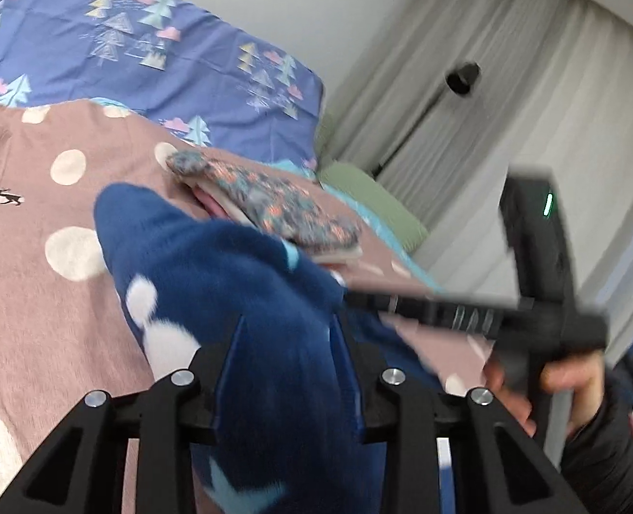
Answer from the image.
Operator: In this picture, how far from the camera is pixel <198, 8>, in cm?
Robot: 68.0 centimetres.
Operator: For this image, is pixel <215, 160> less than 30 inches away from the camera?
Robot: Yep.
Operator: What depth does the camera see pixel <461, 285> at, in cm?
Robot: 116.9 centimetres.
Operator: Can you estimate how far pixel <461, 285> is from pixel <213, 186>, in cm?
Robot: 110.6 centimetres.
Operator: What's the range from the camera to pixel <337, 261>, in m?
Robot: 0.460 metres.
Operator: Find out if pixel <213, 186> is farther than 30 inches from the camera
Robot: Nope.
